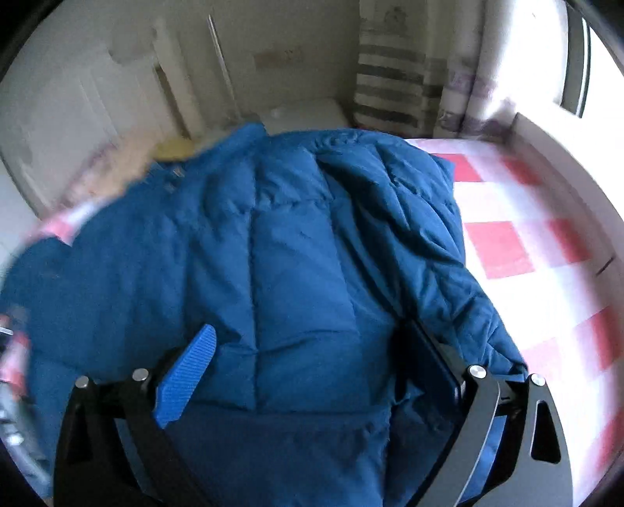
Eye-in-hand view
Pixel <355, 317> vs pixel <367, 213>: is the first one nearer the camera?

Yes

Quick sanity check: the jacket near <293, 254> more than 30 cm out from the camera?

No

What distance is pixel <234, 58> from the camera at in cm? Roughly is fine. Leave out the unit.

62

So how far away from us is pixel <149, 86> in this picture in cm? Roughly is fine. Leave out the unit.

61

